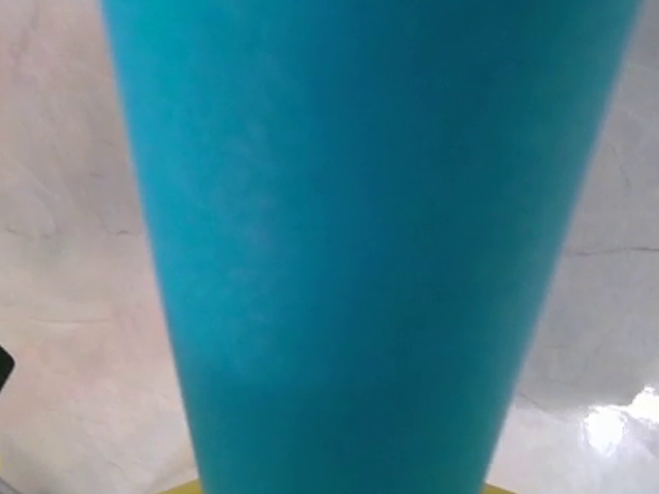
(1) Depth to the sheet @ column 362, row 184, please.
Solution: 4.1 centimeters.
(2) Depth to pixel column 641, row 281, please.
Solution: 16.5 centimeters.
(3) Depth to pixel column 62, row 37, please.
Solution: 29.0 centimeters.
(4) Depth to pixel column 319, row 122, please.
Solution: 3.9 centimeters.
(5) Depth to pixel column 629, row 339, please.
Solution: 17.1 centimeters.
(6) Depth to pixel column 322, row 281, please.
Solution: 4.3 centimeters.
